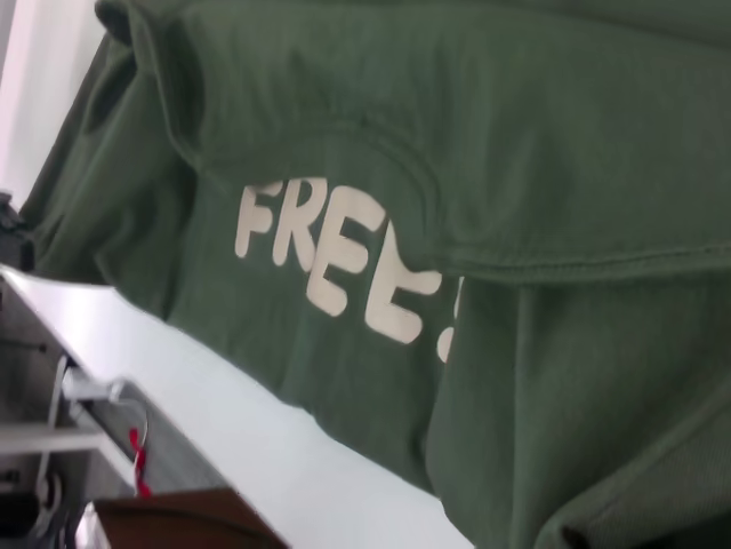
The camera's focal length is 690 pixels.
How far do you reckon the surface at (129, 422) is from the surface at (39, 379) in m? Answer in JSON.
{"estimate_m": 0.718}
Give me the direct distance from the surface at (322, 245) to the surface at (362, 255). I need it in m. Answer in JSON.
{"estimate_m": 0.027}
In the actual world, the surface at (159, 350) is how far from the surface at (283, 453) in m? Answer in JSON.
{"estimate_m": 0.146}
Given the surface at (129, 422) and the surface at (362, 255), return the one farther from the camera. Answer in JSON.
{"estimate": "surface at (129, 422)"}
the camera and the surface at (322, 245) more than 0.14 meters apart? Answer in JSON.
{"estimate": true}
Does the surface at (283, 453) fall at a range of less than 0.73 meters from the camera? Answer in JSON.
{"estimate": true}
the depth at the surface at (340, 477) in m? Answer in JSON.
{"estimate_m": 0.299}
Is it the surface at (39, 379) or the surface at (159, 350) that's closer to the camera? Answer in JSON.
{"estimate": "surface at (159, 350)"}
